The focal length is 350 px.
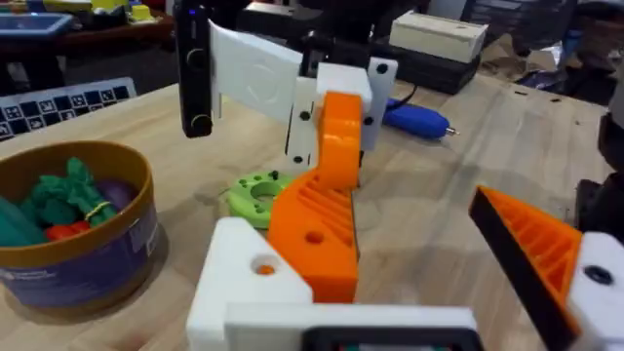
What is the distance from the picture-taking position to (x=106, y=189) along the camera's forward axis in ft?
1.076

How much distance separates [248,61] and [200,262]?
198 millimetres

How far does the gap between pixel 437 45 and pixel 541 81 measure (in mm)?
573

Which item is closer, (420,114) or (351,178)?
(351,178)

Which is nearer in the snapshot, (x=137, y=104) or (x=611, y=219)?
(x=611, y=219)

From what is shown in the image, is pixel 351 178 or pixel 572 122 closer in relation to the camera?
pixel 351 178

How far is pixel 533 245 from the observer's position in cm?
17.6

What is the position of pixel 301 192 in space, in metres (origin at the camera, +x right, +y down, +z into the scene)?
(-0.004, 0.007, 0.177)

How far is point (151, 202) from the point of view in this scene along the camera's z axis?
0.992 ft

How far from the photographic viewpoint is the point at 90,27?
129.9 centimetres

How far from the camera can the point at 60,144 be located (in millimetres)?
328

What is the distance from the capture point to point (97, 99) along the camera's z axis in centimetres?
141.1

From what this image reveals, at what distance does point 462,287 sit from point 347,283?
0.869 feet

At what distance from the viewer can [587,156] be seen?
0.586 m

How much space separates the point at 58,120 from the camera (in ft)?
4.450

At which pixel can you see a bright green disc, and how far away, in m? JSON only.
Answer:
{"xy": [255, 193], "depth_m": 0.430}

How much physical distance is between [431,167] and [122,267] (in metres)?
0.416

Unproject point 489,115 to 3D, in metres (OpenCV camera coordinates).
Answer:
(0.349, -0.123, 0.687)
